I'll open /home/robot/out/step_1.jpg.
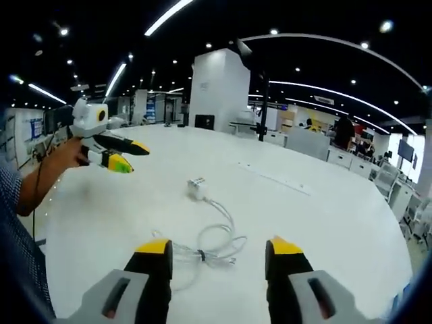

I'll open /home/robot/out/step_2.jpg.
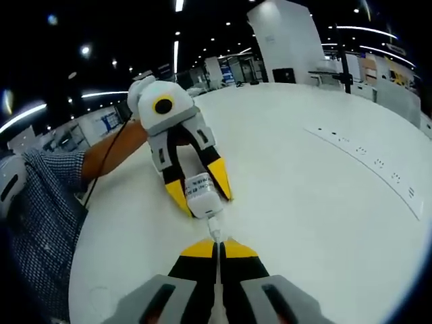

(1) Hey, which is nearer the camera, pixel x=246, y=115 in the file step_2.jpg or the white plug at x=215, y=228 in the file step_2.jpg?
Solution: The white plug at x=215, y=228 in the file step_2.jpg is nearer.
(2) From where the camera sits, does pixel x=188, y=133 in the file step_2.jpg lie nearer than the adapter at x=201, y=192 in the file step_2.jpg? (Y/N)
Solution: N
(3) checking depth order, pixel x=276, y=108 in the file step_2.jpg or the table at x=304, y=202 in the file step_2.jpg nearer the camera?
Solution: I'd say the table at x=304, y=202 in the file step_2.jpg.
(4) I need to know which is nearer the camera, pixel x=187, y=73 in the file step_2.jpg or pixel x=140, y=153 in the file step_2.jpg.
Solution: Closer: pixel x=140, y=153 in the file step_2.jpg
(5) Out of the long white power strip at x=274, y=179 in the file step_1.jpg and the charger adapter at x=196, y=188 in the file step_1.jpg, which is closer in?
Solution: the charger adapter
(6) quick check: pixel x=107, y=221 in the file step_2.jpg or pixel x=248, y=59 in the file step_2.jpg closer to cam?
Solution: Pixel x=107, y=221 in the file step_2.jpg is nearer.
